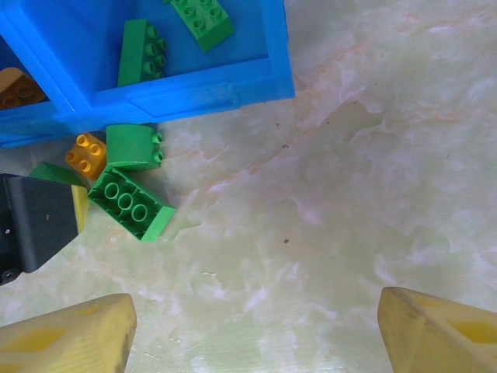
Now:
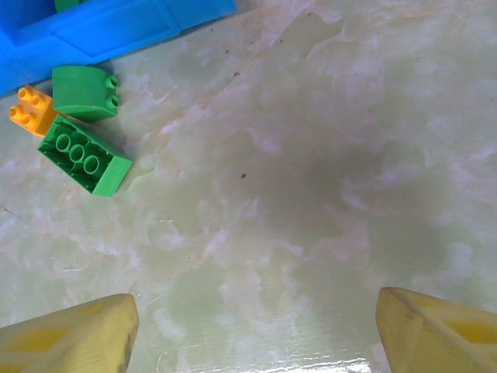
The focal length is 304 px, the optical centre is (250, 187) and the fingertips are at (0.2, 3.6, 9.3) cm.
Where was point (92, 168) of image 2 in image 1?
[140, 216]
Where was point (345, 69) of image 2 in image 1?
[383, 157]
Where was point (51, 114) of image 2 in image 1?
[103, 163]
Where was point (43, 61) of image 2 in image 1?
[106, 119]
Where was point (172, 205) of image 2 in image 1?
[216, 260]
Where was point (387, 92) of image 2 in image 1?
[420, 183]
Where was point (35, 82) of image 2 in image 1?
[91, 131]
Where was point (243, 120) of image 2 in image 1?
[289, 190]
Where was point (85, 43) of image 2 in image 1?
[153, 108]
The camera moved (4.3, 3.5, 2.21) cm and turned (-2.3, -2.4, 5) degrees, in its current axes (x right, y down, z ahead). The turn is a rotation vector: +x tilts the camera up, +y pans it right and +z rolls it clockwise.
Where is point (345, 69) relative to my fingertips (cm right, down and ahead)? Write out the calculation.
Match in image 1: (383, 157)
Lens distortion: small
With the camera's turn undone = (383, 157) rotated by (2.3, 2.4, -5) degrees = (395, 132)
Disparity in y = 132 - 69 = 63 px
Pixels from centre = 132 - 187 = -55 px
Depth = (focal length * move down - pixels from centre * move ahead) / disparity = (304 * 3.5 - (-55) * 2.21) / 63 = (1064 - (-121.55)) / 63 = 1185.55 / 63 = 18.8 cm
Right of the camera = (x - centre x) * depth / focal length = (345 - 250) * 18.8 / 304 = 5.9 cm
Down from the camera = (y - centre y) * depth / focal length = (69 - 187) * 18.8 / 304 = -7.3 cm
Offset = (right, down, depth) - fingertips = (5.9, -7.3, 18.8) - (0.2, 3.6, 9.3) = (5.7, -10.9, 9.5) cm
Is that point where the fingertips would close? no
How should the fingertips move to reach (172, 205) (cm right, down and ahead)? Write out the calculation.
Match in image 1: (216, 260)
Lens distortion: small
With the camera's turn undone = (216, 260) rotated by (2.3, 2.4, -5) degrees = (235, 249)
Disparity in x = 235 - 172 = 63 px
Pixels from centre = 235 - 250 = -15 px
Depth = (focal length * move right - pixels from centre * move ahead) / disparity = (304 * 4.3 - (-15) * 2.21) / 63 = (1307.2 - (-33.15)) / 63 = 1340.35 / 63 = 21.3 cm
Right of the camera = (x - centre x) * depth / focal length = (172 - 250) * 21.3 / 304 = -5.5 cm
Down from the camera = (y - centre y) * depth / focal length = (205 - 187) * 21.3 / 304 = 1.3 cm
Offset = (right, down, depth) - fingertips = (-5.5, 1.3, 21.3) - (0.2, 3.6, 9.3) = (-5.7, -2.3, 12.0) cm
Is that point where the fingertips would close? no
